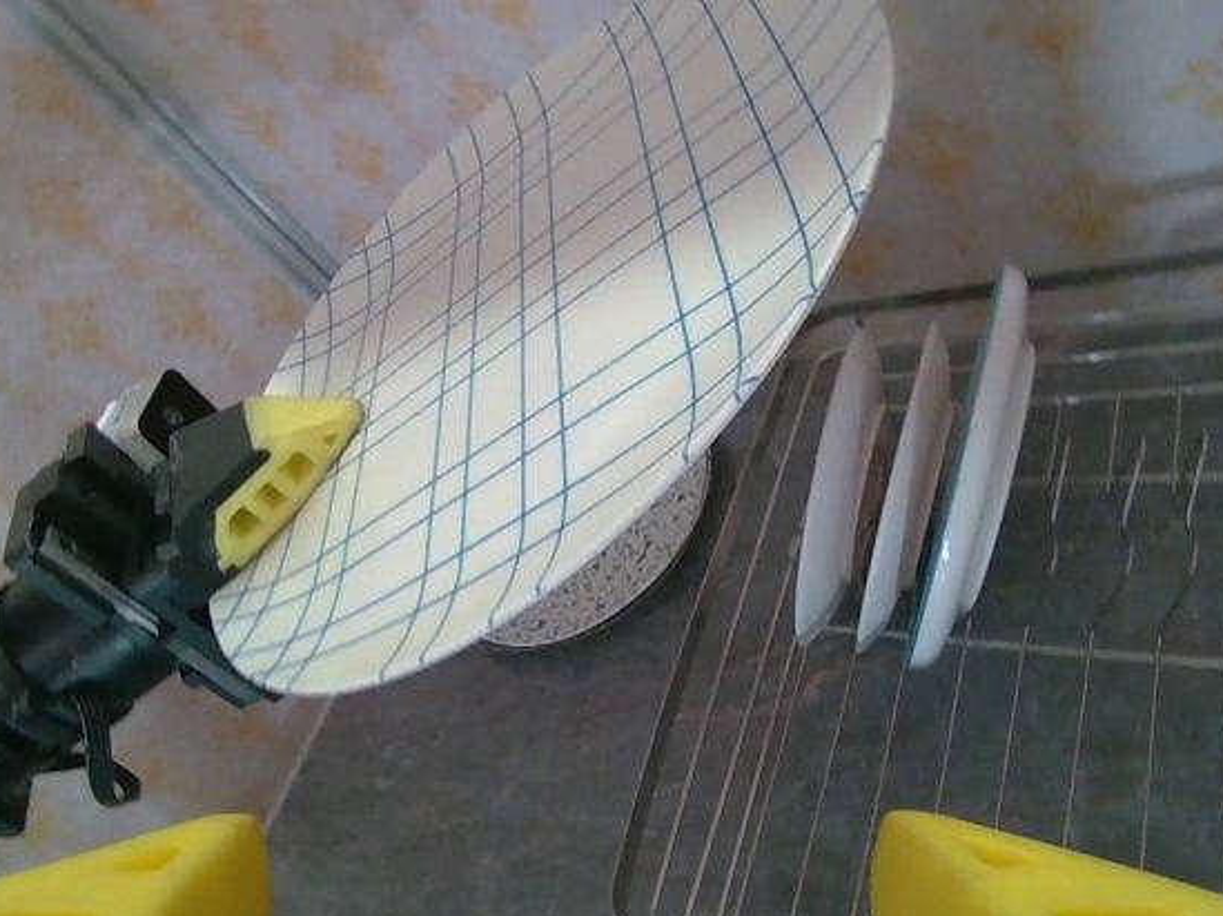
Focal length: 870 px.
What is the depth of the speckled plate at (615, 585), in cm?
65.4
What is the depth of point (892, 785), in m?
0.486
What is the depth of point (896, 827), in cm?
8.8
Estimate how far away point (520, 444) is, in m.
0.216
